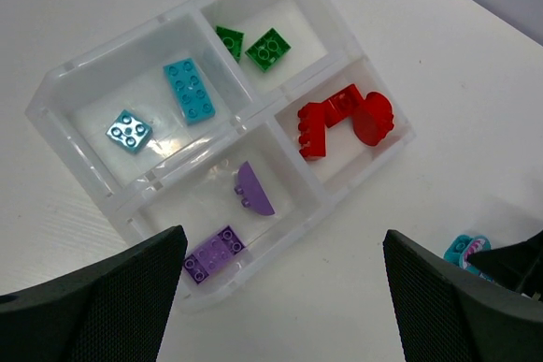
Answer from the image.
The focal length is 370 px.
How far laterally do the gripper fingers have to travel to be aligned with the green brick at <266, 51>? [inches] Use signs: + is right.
-1.3

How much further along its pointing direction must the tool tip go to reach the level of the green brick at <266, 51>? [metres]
0.309

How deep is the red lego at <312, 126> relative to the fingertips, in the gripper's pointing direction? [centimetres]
24.5

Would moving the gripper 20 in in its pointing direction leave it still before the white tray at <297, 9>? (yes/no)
no

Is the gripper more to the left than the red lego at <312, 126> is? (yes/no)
yes

